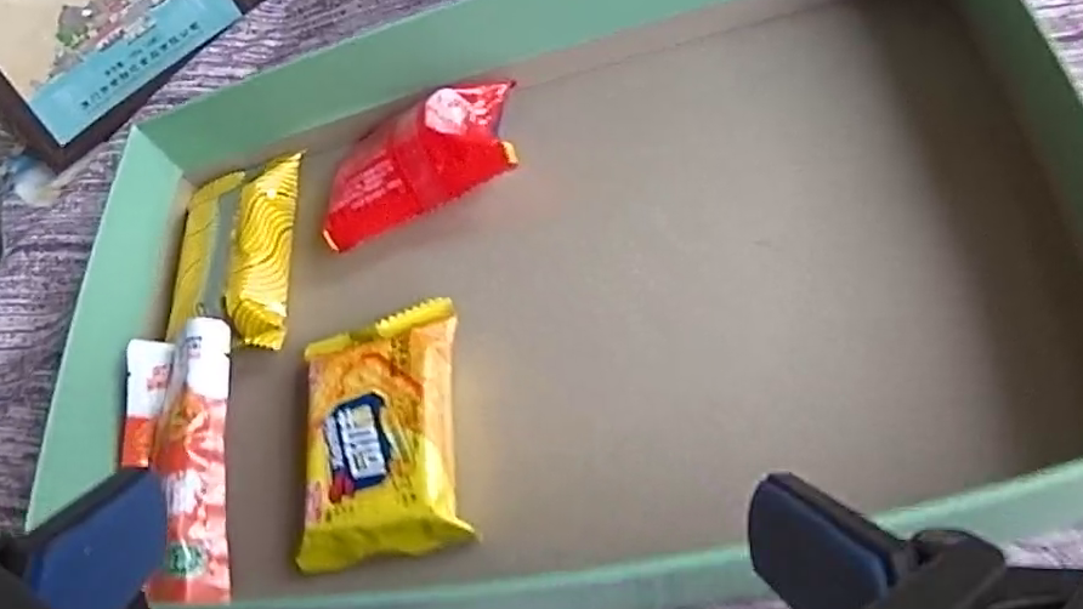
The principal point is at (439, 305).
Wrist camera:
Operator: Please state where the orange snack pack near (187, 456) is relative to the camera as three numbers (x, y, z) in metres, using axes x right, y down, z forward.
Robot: [-0.102, 0.074, 0.329]
